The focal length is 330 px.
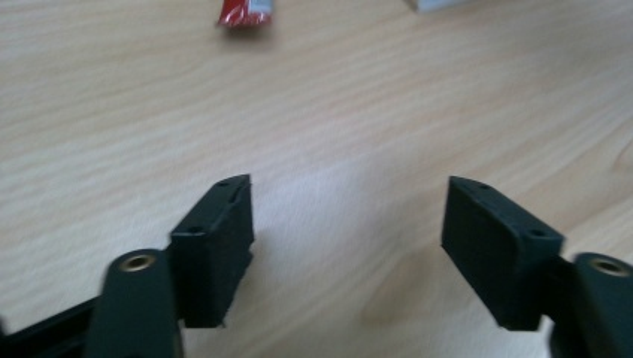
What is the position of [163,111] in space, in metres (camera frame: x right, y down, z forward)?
(-0.065, -0.029, 0.137)

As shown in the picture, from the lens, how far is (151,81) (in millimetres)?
145

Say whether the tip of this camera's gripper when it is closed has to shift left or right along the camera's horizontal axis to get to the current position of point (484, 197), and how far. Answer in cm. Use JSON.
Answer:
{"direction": "right", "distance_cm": 3.2}

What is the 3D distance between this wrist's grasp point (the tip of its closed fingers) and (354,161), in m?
0.023

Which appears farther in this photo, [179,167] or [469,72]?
[469,72]

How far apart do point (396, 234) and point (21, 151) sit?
0.144 metres

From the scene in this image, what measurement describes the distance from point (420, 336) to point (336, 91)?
104 mm

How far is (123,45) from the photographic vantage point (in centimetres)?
15.5

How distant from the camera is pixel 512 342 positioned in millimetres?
101

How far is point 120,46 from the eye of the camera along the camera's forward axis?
15.4cm

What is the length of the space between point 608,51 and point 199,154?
222 mm

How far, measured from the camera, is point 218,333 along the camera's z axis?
0.318 feet

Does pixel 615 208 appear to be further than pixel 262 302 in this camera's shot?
Yes

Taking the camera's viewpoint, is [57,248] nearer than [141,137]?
Yes

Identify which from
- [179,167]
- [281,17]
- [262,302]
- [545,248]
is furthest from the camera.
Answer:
[281,17]

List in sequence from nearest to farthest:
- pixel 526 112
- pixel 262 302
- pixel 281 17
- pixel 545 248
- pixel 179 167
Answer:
pixel 545 248 → pixel 262 302 → pixel 179 167 → pixel 526 112 → pixel 281 17

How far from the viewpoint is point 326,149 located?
0.435 feet

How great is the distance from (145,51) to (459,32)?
6.44 inches

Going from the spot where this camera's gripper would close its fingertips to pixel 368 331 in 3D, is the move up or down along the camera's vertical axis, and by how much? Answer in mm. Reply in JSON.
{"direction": "down", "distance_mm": 40}

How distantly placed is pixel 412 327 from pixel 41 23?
0.706ft

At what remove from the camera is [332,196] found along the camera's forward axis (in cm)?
12.2

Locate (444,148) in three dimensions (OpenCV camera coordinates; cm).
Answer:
(5.4, -1.3, 13.7)

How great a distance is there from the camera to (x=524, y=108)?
0.499 feet

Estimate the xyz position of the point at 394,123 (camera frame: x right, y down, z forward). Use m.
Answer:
(0.034, -0.025, 0.142)

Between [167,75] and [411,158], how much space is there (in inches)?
4.52

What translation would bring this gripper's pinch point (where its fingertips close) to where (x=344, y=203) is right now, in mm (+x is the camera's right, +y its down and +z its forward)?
(1, 2, 7)

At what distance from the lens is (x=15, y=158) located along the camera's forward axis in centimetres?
12.1
